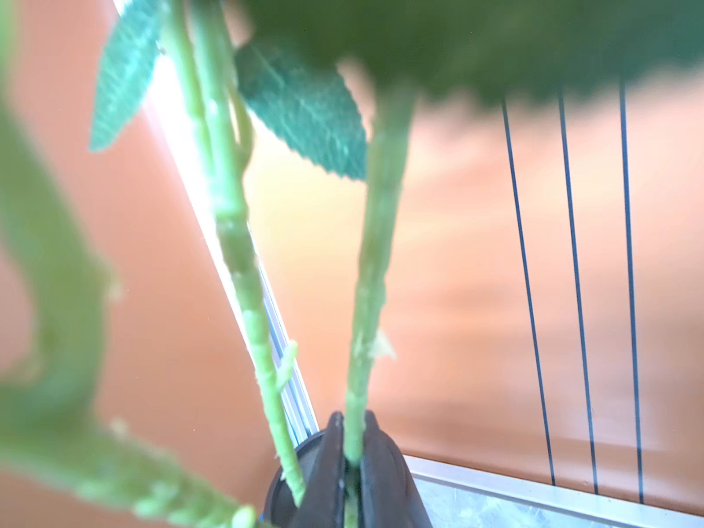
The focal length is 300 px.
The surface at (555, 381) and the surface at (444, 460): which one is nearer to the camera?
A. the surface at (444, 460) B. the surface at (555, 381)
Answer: B
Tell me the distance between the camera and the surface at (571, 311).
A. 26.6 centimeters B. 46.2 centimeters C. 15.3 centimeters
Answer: A
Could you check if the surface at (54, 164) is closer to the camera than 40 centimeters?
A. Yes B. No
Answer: A
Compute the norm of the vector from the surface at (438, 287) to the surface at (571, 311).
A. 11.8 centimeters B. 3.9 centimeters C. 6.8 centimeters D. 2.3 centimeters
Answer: A
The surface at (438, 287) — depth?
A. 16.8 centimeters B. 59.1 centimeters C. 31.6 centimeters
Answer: C
